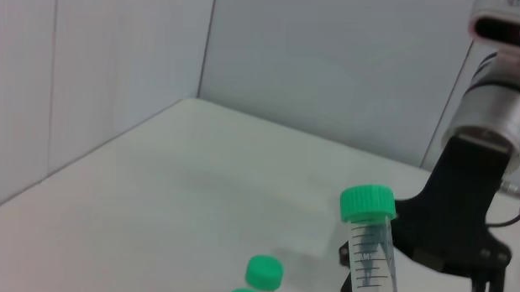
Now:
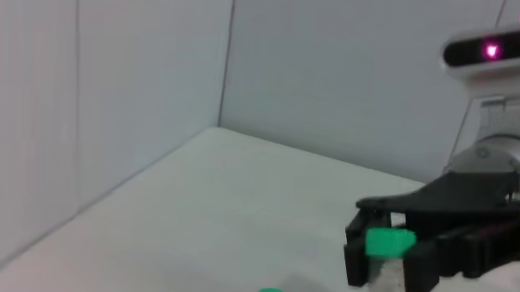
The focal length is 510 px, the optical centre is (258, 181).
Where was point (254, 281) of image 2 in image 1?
[237, 254]
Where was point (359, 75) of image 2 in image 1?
[347, 51]
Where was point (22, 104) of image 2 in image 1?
out of view
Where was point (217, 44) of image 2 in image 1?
[203, 9]
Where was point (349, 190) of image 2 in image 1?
[332, 168]
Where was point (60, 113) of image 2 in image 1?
[33, 64]
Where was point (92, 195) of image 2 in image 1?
[65, 159]
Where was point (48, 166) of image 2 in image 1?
[18, 122]
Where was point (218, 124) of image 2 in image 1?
[198, 95]
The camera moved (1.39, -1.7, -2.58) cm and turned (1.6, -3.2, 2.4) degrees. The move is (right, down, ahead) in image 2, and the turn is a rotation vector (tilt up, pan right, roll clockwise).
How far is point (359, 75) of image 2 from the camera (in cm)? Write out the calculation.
Match in image 1: (347, 51)
Lens distortion: small
Corrected for the turn = (347, 51) rotated by (-1.6, 3.2, -2.4) degrees = (371, 60)
Disparity in y = 60 - 75 = -15 px
Pixels from centre = 60 - 181 = -121 px
Depth = (focal length · move down - pixels from centre · move ahead) / disparity = (510 · (-1.7) - (-121) · (-2.58)) / (-15) = (-867 - 312.18) / (-15) = -1179.18 / (-15) = 78.6 cm
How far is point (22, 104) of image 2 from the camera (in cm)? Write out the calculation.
Match in image 1: out of view, so can't triangulate
Depth by eye ≈ 42.8 cm
